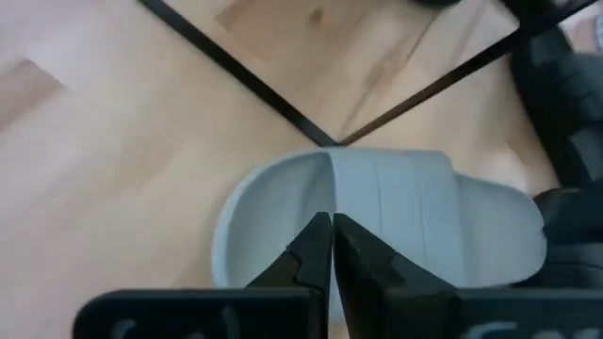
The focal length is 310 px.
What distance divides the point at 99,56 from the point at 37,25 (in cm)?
3.2

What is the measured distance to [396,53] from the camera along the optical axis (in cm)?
29.4

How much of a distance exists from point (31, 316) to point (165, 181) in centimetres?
8.2

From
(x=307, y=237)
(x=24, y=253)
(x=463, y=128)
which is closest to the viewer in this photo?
(x=307, y=237)

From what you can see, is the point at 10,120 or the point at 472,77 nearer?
the point at 10,120

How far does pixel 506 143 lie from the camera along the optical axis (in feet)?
1.108

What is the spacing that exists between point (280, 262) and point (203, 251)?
0.118 metres

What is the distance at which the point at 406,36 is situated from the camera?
0.308m

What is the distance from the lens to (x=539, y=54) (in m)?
0.342

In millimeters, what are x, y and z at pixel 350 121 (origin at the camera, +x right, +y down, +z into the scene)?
(36, -40, 244)

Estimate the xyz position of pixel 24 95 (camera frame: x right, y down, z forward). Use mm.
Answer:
(-141, -39, 153)

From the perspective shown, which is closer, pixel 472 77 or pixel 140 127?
pixel 140 127

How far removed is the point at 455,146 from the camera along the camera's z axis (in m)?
0.295

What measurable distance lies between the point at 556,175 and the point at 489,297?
42.1 centimetres

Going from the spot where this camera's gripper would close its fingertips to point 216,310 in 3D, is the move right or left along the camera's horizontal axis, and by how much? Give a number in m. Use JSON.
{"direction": "left", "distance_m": 0.020}

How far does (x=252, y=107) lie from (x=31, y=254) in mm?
141

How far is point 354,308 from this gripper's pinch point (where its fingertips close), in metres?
0.038

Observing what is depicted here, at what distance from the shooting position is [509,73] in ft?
1.245

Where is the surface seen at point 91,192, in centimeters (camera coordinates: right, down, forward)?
(-11.0, 1.1, 15.6)

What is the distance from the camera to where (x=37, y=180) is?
0.479ft

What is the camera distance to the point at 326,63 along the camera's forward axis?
25.0 cm

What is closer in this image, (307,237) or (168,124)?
(307,237)

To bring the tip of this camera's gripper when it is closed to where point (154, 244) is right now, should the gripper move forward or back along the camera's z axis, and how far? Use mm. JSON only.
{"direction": "forward", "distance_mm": 52}

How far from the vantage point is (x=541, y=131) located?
13.82 inches

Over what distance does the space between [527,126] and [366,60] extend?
238mm

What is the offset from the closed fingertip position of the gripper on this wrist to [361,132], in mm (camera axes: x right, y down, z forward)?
(36, -51, 137)

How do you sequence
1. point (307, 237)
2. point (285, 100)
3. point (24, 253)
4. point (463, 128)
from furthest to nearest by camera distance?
1. point (463, 128)
2. point (285, 100)
3. point (24, 253)
4. point (307, 237)
